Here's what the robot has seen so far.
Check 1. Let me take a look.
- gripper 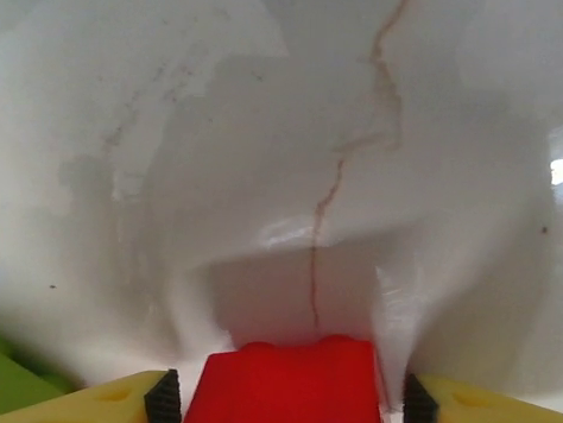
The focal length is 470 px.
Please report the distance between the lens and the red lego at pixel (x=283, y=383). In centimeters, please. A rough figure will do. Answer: Approx. 8 cm.
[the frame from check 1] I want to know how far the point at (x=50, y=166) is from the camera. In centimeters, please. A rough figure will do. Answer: Approx. 8 cm.
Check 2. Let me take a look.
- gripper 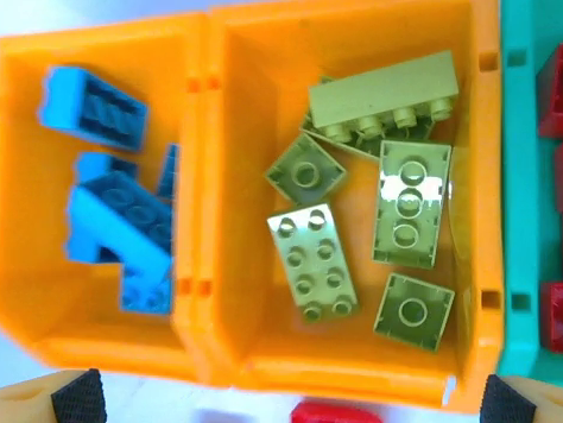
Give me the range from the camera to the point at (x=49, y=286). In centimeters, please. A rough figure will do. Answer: Approx. 27 cm.
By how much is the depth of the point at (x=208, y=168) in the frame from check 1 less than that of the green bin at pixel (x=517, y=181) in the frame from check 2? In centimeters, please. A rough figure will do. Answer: 9 cm.
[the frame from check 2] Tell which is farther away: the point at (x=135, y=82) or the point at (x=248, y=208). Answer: The point at (x=135, y=82).
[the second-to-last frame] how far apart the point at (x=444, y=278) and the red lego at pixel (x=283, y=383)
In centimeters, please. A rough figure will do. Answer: Approx. 3 cm.
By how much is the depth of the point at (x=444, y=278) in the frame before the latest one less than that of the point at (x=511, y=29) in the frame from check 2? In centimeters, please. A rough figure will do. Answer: 10 cm.
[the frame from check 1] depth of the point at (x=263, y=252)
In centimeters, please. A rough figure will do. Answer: Approx. 8 cm.
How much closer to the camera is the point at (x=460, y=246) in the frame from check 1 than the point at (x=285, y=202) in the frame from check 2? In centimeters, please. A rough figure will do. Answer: 19 cm.
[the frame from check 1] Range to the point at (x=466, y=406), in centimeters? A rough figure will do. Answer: Approx. 7 cm.
